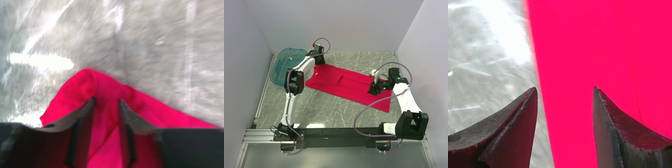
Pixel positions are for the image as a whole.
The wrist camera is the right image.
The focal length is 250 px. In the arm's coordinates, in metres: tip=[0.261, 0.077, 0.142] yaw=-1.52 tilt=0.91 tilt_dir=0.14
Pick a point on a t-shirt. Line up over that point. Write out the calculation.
T-shirt: at (630, 9)
Spot straight below the gripper: (583, 82)
Offset right in the image ≈ 0.053 m
Offset up in the image ≈ 0.081 m
Image right, in the arm's axes = (cos(yaw), sin(yaw)) = (cos(-1.52), sin(-1.52)) = (0.051, -0.999)
Image up, in the arm's axes = (-sin(yaw), cos(yaw)) = (0.999, 0.051)
Move = offset right × image right + offset up × image up = 0.053 × (0.051, -0.999) + 0.081 × (0.999, 0.051) = (0.084, -0.049) m
Target = tip + move = (0.261, 0.077) + (0.084, -0.049) = (0.345, 0.028) m
Length of the move = √(0.084² + (-0.049)²) = 0.097 m
Lined up to begin with (within 0.02 m)? 0.097 ≥ 0.02, so no
